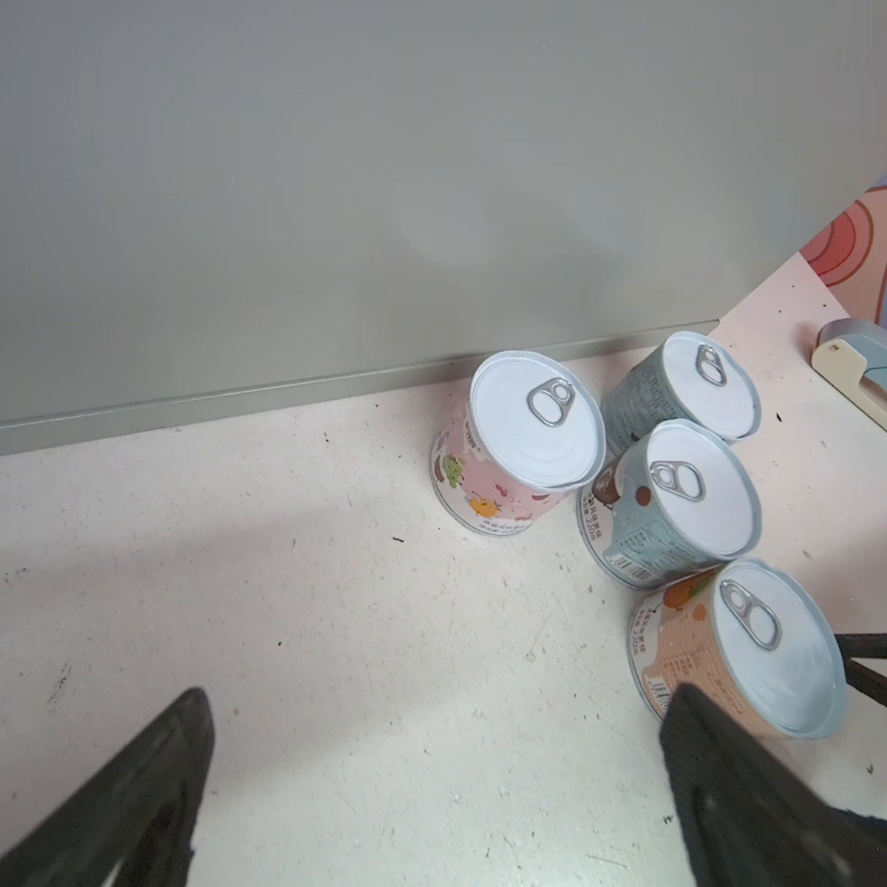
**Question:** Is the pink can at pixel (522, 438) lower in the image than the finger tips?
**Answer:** no

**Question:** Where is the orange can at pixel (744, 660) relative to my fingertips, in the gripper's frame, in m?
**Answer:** right: 0.140 m, down: 0.097 m, forward: 0.094 m

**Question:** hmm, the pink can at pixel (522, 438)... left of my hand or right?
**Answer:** right

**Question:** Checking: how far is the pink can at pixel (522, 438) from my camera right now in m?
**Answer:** roughly 0.237 m

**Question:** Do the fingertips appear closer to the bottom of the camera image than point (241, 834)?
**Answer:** no

